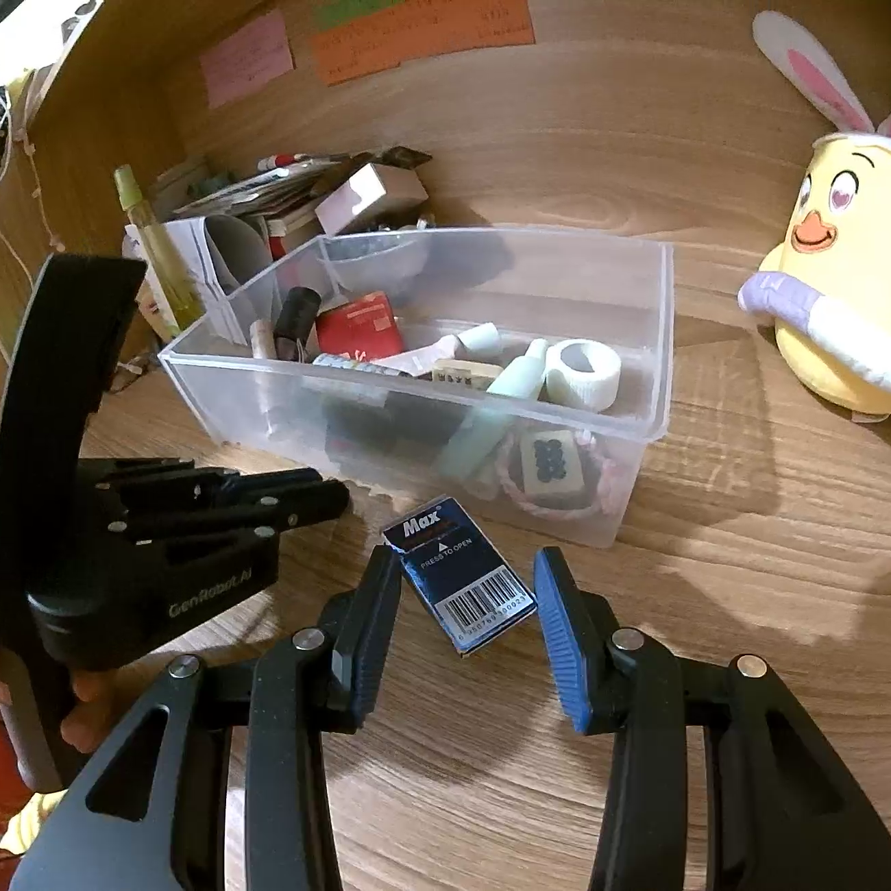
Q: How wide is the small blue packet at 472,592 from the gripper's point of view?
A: 2.7 centimetres
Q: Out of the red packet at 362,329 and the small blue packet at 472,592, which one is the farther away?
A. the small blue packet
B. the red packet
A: B. the red packet
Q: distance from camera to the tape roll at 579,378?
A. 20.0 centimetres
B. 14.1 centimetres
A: A. 20.0 centimetres
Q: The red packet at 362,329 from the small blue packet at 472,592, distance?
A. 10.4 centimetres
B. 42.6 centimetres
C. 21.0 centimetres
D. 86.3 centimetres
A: C. 21.0 centimetres
